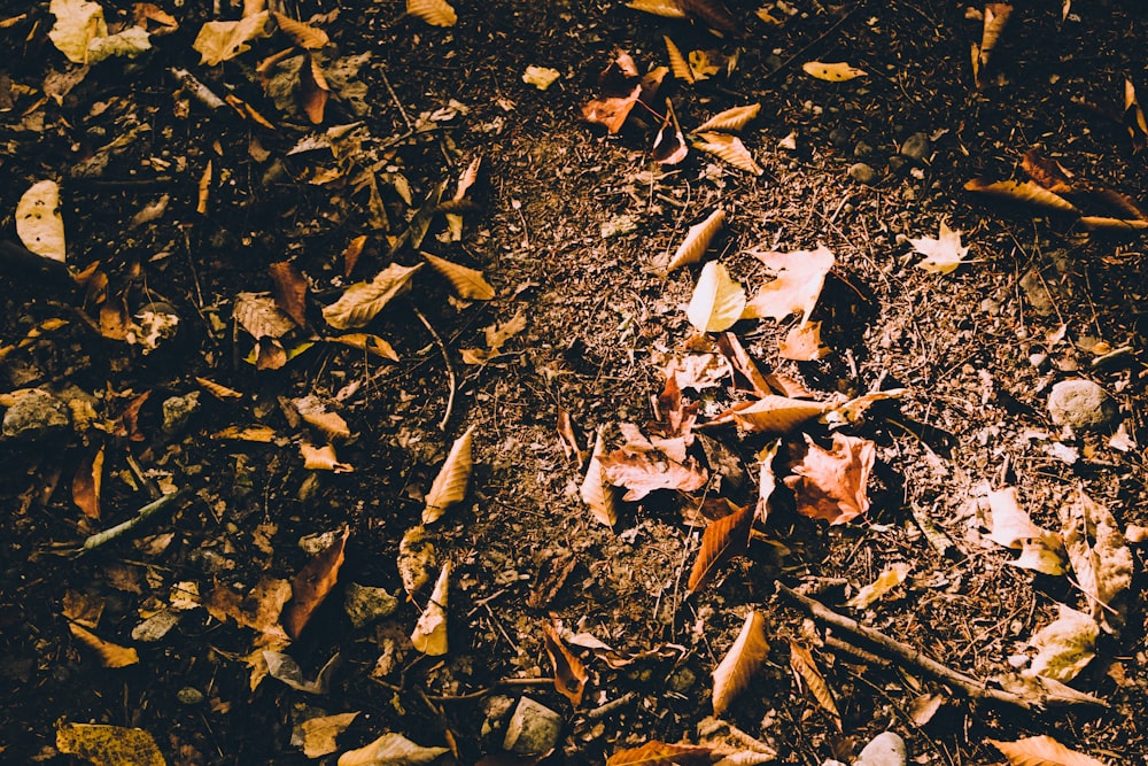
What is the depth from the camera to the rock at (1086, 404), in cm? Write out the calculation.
Edge pixels: (1047, 404), (1116, 405)
Actual span parallel to the image plane ~ 5.5 cm
Span in pixels = sqrt((1116 - 1047)**2 + (405 - 404)**2) = 69 px
Focal length ~ 1070 px
Distance = focal length * actual span / span in pixels = 1070 * 5.5 / 69 = 85.3 cm
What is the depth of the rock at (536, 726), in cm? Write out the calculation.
Edge pixels: (541, 703), (523, 755)
Actual span parallel to the image plane ~ 4.0 cm
Span in pixels = sqrt((541 - 523)**2 + (755 - 703)**2) = 55 px
Distance = focal length * actual span / span in pixels = 1070 * 4.0 / 55 = 77.8 cm
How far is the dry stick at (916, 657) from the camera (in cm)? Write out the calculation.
Edge pixels: (778, 593), (1028, 710)
Actual span parallel to the image plane ~ 20.8 cm
Span in pixels = sqrt((1028 - 778)**2 + (710 - 593)**2) = 276 px
Distance = focal length * actual span / span in pixels = 1070 * 20.8 / 276 = 80.6 cm
